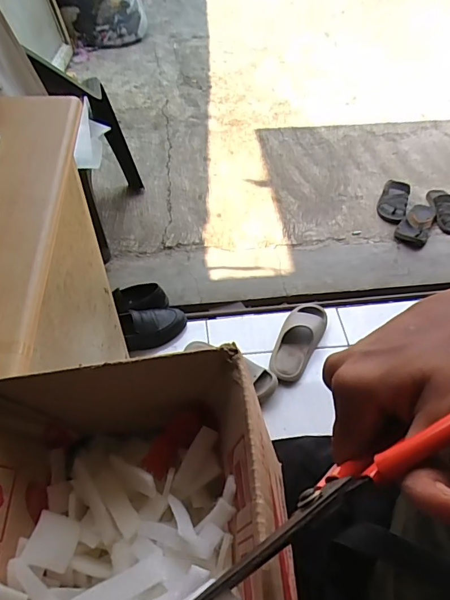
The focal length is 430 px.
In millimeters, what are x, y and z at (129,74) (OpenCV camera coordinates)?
(-486, -1144, 2188)

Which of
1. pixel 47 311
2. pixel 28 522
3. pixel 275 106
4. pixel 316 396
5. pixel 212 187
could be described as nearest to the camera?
pixel 28 522

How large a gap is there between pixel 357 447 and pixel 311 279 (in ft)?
3.906

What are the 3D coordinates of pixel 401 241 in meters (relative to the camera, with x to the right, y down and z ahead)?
(0.611, -0.202, 1.489)

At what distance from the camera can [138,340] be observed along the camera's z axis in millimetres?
1130

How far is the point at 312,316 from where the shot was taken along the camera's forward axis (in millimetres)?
1209

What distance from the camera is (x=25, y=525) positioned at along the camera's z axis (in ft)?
0.852

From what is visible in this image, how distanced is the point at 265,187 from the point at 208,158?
0.292 m

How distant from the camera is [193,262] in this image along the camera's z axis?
4.546ft

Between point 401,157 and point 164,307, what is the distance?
130.8 cm

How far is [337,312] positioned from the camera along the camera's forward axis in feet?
4.185

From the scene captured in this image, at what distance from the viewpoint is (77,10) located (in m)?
2.216

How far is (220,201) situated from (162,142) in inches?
17.68

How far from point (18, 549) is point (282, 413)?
2.929ft

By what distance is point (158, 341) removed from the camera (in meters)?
1.162

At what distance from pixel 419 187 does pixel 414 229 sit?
29.2 centimetres

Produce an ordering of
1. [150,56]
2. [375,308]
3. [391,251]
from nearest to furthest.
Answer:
1. [375,308]
2. [391,251]
3. [150,56]

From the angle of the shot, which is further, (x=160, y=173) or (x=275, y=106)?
(x=275, y=106)

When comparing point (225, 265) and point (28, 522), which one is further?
point (225, 265)

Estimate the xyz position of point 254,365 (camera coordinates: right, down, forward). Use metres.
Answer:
(0.075, 0.169, 1.107)

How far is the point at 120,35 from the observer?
2384 millimetres

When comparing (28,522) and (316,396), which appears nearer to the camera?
(28,522)

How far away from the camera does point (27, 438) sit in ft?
0.919
